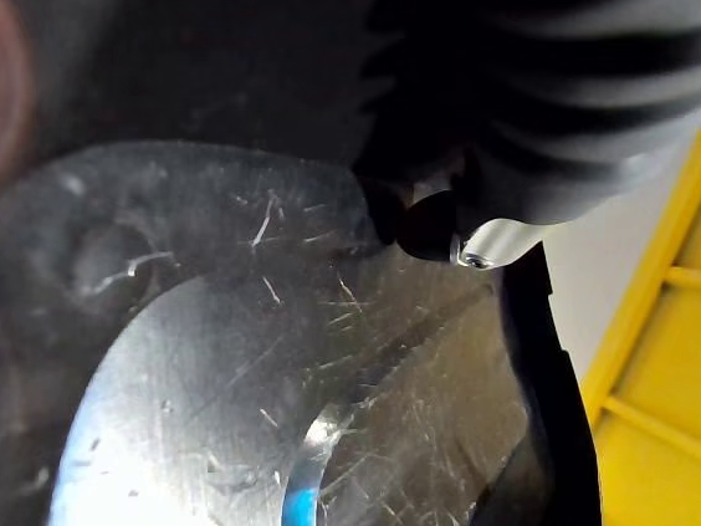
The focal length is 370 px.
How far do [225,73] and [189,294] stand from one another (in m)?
0.056

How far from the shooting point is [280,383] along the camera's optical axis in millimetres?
94

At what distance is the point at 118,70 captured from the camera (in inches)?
3.70

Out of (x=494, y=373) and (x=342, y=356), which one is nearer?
(x=342, y=356)

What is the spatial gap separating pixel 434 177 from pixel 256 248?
0.069 meters

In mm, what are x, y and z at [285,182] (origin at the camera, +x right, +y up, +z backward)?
(-22, 26, -124)

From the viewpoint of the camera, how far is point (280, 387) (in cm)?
9.4

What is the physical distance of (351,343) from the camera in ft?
0.345

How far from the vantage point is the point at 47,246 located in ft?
0.316

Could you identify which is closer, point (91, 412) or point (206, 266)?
point (91, 412)

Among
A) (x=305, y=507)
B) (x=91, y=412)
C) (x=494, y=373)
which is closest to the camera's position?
(x=91, y=412)

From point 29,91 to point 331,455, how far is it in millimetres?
119

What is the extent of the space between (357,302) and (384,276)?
0.013 meters

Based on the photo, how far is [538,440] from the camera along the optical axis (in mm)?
184

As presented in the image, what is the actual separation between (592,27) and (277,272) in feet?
0.266

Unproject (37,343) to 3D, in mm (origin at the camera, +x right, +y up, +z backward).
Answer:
(-80, -21, -94)

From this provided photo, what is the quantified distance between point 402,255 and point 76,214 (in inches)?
3.59

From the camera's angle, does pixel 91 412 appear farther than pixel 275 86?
No

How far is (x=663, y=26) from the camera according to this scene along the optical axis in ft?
0.157

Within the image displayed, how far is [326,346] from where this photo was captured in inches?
4.00

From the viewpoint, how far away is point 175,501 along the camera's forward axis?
8.6 cm

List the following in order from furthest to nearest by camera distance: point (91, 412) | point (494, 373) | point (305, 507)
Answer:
1. point (494, 373)
2. point (305, 507)
3. point (91, 412)

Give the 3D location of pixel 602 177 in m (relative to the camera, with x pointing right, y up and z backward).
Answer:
(0.041, 0.014, -0.062)
